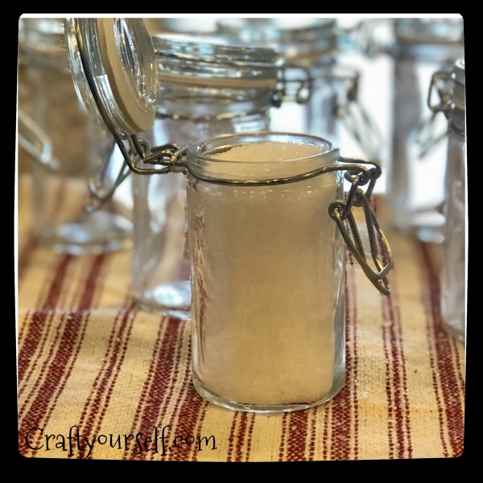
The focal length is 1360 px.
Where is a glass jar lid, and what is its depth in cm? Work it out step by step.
Pixel: (216, 60)
Edges: (154, 51), (278, 68)
Apparent size = sqrt((278 - 154)**2 + (68 - 51)**2) = 125 px
Actual size ~ 4.3 cm
Distance = focal length * actual size / apparent size = 1360 * 4.3 / 125 = 46.8 cm
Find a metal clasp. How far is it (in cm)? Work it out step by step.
Pixel: (370, 224)
Edges: (348, 159), (380, 291)
Apparent size = sqrt((380 - 348)**2 + (291 - 159)**2) = 136 px
Actual size ~ 4.2 cm
Distance = focal length * actual size / apparent size = 1360 * 4.2 / 136 = 42.0 cm
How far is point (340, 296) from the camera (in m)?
0.432
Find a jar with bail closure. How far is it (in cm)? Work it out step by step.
Pixel: (251, 237)
Edges: (125, 18), (335, 392)
Apparent size = sqrt((335 - 125)**2 + (392 - 18)**2) = 429 px
Actual size ~ 13.2 cm
Distance = focal length * actual size / apparent size = 1360 * 13.2 / 429 = 41.8 cm
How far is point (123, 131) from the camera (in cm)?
42.9
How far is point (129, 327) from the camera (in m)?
0.480
